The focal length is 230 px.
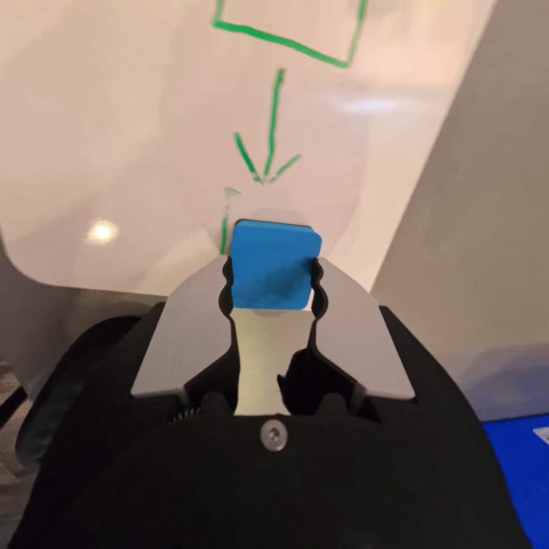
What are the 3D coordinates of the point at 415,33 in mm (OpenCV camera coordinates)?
(69, -118, 112)

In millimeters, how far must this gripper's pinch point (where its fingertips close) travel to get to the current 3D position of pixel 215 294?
56

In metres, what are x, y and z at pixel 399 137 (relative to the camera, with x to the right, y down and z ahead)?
(0.072, -0.079, 0.132)

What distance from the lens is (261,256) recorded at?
127 mm

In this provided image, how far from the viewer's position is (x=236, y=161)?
0.126m

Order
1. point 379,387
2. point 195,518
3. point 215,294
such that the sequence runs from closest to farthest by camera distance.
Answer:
point 195,518, point 379,387, point 215,294

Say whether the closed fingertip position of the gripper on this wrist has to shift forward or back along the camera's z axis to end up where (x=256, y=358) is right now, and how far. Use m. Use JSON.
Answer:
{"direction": "forward", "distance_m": 0.046}

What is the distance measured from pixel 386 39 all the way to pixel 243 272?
0.443 feet

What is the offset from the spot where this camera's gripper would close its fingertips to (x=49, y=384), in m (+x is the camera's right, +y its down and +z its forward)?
(-0.152, 0.083, 0.012)

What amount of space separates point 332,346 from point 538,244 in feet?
0.708

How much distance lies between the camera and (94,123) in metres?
0.111

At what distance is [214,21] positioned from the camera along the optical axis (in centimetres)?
10.1

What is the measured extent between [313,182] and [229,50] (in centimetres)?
7.2

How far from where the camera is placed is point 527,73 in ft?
0.415

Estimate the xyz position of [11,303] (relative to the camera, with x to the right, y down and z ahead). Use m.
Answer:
(-0.164, 0.018, 0.144)

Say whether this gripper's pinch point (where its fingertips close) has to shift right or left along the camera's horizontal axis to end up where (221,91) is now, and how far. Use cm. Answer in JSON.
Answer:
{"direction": "left", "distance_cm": 2.5}

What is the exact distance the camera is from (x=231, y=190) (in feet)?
0.434

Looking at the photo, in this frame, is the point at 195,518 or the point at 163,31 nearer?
the point at 195,518

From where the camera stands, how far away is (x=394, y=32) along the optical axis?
4.38 inches

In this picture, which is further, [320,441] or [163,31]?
[163,31]

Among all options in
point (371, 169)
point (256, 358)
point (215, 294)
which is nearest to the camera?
point (215, 294)

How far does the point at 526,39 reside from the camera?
119 millimetres

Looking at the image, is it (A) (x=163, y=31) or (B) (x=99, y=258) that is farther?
(B) (x=99, y=258)

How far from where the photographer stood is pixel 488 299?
0.195 m

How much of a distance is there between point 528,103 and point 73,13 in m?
0.233

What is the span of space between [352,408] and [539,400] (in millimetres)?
378

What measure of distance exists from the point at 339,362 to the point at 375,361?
0.036ft
